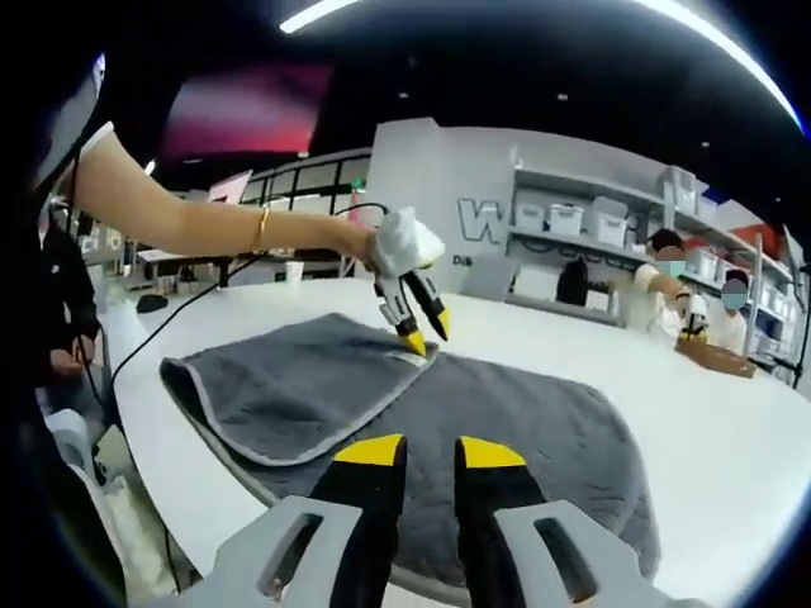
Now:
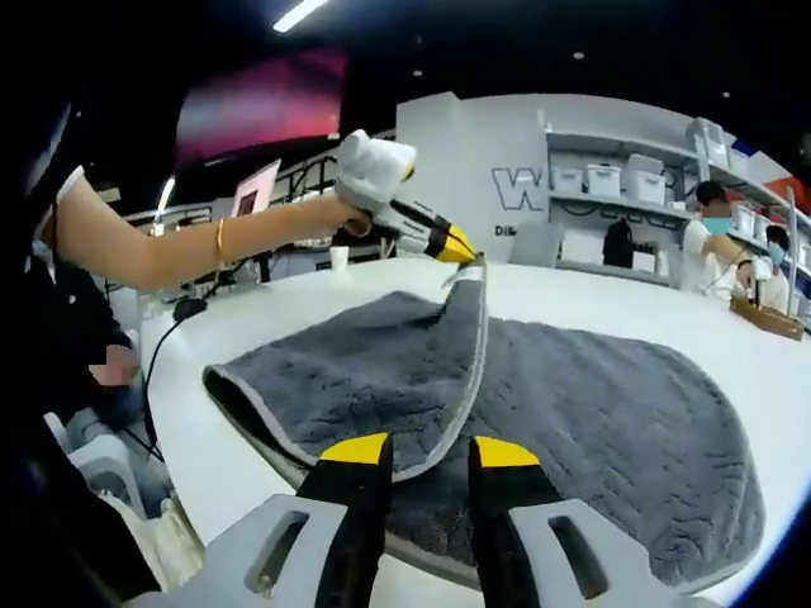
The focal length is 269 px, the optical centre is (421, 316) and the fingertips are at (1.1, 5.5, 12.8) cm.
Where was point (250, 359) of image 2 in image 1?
[203, 357]
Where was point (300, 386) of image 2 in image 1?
[249, 390]
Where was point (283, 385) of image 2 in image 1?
[233, 386]
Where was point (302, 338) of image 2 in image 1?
[252, 345]
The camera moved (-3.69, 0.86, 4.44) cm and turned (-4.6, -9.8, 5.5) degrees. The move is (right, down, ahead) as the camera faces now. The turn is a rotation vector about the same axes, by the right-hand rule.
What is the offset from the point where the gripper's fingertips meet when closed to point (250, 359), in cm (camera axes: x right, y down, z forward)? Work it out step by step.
Same point in image 1: (203, 357)
Lens distortion: too large to triangulate
Estimated depth ≈ 22.6 cm
Right of the camera ≈ -17.0 cm
Down from the camera ≈ 4.3 cm
From the fingertips = (right, down, depth) − fingertips = (-17.0, 4.3, 22.6) − (1.1, 5.5, 12.8) = (-18.1, -1.2, 9.8) cm
Between the fingers? no
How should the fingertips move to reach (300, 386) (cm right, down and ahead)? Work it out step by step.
Same point in image 1: (249, 390)
Lens distortion: too large to triangulate
Estimated depth ≈ 18.4 cm
Right of the camera ≈ -9.1 cm
Down from the camera ≈ 5.4 cm
From the fingertips = (right, down, depth) − fingertips = (-9.1, 5.4, 18.4) − (1.1, 5.5, 12.8) = (-10.2, -0.1, 5.6) cm
Between the fingers? no
